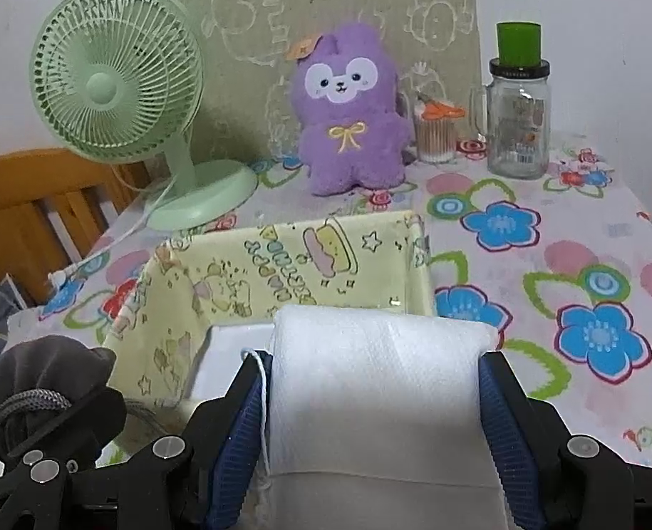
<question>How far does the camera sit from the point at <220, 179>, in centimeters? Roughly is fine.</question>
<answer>59</answer>
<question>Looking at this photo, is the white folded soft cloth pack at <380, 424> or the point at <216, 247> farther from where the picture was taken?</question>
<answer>point at <216, 247></answer>
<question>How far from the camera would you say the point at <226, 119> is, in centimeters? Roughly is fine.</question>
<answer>64</answer>
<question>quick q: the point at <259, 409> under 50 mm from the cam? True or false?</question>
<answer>false</answer>
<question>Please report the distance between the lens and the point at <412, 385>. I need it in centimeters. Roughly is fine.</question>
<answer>11</answer>
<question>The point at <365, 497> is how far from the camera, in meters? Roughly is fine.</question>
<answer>0.09</answer>
